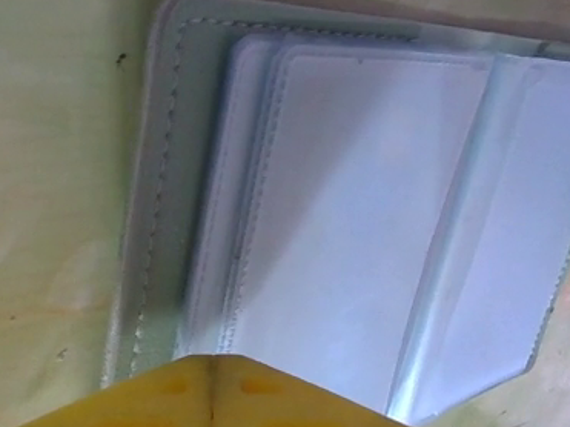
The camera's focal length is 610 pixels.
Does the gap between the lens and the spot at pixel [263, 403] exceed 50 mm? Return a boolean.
true

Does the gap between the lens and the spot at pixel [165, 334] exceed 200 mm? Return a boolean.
false

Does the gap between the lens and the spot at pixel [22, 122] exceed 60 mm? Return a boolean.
true

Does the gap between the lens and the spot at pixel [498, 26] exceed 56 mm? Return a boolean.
true

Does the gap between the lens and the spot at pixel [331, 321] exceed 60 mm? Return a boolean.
true

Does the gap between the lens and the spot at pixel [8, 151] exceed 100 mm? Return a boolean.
false

